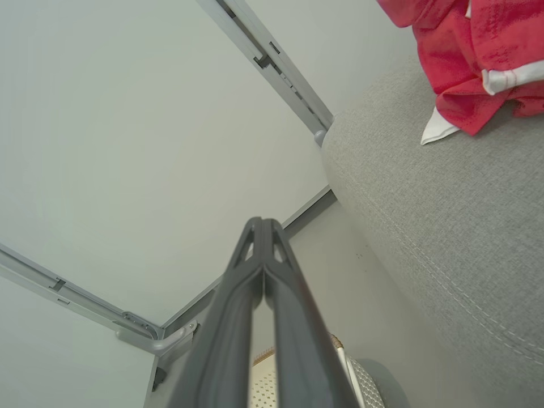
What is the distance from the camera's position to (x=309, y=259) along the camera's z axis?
2.840 ft

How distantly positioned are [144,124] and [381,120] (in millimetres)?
617

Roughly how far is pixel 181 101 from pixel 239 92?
0.519ft

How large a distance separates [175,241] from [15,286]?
1.557 feet

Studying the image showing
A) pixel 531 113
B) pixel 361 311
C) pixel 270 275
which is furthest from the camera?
pixel 361 311

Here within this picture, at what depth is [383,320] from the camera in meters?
0.588

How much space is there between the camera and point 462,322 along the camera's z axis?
21.5cm

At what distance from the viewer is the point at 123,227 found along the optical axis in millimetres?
868

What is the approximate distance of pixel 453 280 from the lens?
0.223 metres

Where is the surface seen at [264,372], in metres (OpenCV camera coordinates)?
(-0.016, 0.338, 0.554)

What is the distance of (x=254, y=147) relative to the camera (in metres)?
0.816

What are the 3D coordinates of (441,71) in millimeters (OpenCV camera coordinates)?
(155, -122, 260)

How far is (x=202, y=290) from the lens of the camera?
1037 millimetres

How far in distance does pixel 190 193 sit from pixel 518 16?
0.786 meters

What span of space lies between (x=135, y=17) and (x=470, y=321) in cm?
81.8

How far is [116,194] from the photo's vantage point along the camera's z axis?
2.670 ft

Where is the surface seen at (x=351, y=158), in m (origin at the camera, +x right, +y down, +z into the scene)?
(0.114, -0.065, 0.413)

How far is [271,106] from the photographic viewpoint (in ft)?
2.526

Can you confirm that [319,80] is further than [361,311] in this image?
Yes

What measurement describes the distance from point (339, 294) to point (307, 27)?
0.671 m

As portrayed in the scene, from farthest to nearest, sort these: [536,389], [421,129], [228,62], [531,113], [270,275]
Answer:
[228,62] > [421,129] > [531,113] > [536,389] > [270,275]

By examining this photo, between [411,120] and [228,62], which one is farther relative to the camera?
[228,62]

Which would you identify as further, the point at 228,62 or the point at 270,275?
the point at 228,62
